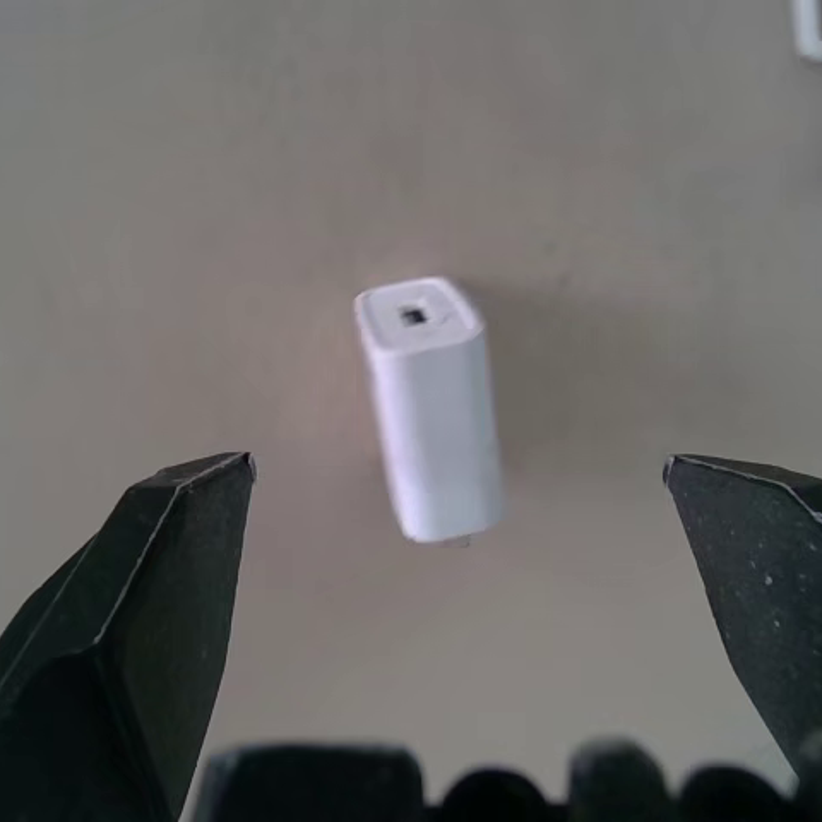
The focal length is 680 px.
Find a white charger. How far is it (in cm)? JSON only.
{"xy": [422, 333], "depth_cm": 11.9}
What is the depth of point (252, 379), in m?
0.145
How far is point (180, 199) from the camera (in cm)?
13.4
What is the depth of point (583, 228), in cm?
14.9
